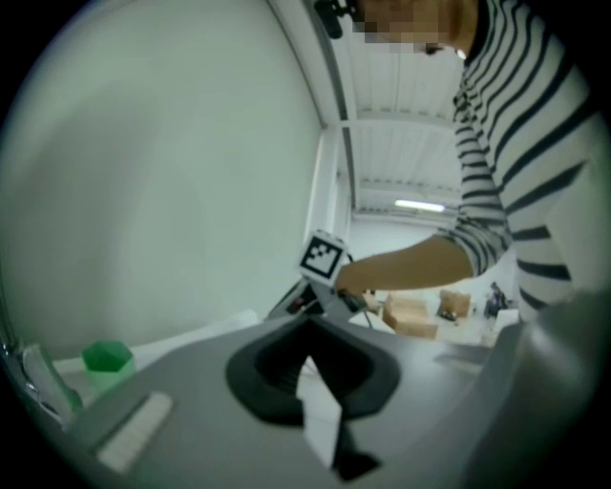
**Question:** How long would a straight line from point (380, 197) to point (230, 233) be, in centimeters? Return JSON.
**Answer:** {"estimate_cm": 352.8}

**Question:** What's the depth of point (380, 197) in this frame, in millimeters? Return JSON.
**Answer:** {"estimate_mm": 3145}

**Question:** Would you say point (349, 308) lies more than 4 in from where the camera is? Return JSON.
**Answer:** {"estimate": true}

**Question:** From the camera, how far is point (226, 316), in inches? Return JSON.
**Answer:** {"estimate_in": 19.0}

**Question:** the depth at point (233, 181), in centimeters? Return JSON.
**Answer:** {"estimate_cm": 46.7}

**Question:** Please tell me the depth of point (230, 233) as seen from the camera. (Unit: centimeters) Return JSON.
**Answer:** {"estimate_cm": 49.1}

